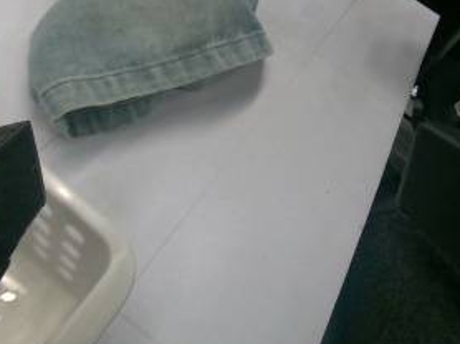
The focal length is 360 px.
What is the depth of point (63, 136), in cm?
21.9
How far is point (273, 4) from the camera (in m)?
0.38
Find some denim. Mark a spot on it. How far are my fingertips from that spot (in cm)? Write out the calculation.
Where the fingertips would meet: pixel (214, 151), depth: about 10.8 cm
Denim: pixel (143, 30), depth: about 21.8 cm
Ahead = object depth - fingertip depth = 21.8 - 10.8 = 11.0 cm
Right of the fingertips: about -3.9 cm
Down from the fingertips: about -7.9 cm
Distance = sqrt(ahead^2 + right^2 + down^2) = sqrt(11.0^2 + (-3.9)^2 + (-7.9)^2) = 14.1 cm
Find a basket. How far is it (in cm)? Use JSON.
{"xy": [63, 290], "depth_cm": 17.5}
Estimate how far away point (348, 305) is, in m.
0.23
